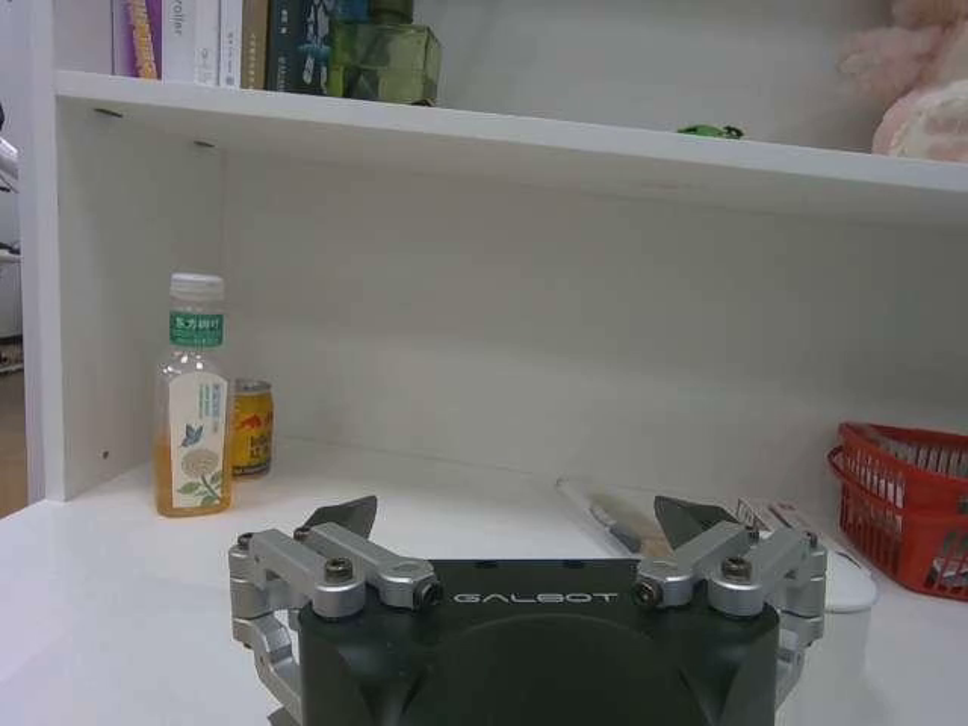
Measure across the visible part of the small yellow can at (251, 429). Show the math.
True size ~ 9.5 cm
Edge pixels: (250, 476), (254, 380)
Size in pixels = sqrt((254 - 250)**2 + (476 - 380)**2) = 96 px
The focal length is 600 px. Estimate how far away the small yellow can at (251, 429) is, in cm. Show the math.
Distance = focal length * true size / size in pixels = 600 * 9.5 / 96 = 59.4 cm
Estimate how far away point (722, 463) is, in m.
0.682
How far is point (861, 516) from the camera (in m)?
0.591
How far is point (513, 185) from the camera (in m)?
0.646
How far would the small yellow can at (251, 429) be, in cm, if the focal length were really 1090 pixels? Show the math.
Distance = focal length * true size / size in pixels = 1090 * 9.5 / 96 = 107.9 cm
